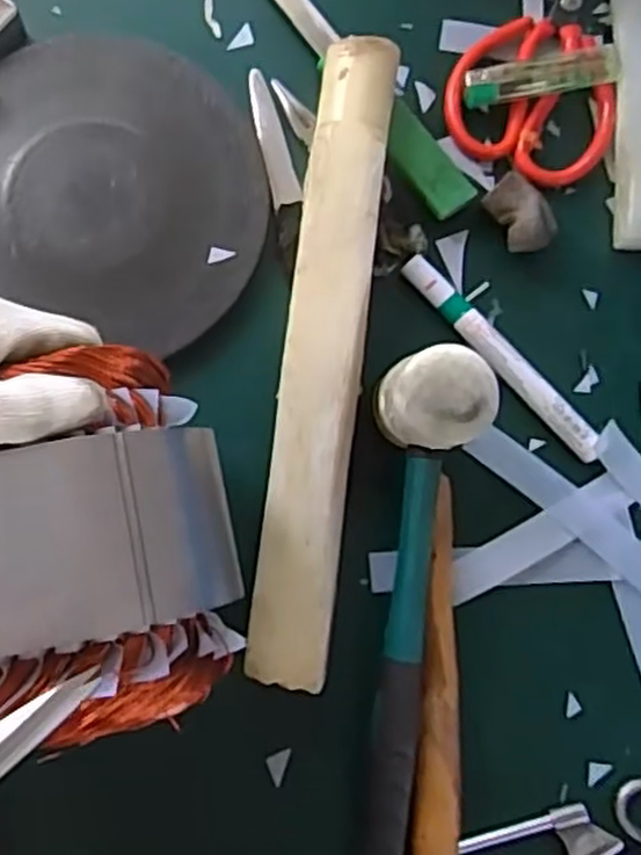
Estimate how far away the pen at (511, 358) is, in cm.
44.0
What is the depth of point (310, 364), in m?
0.41
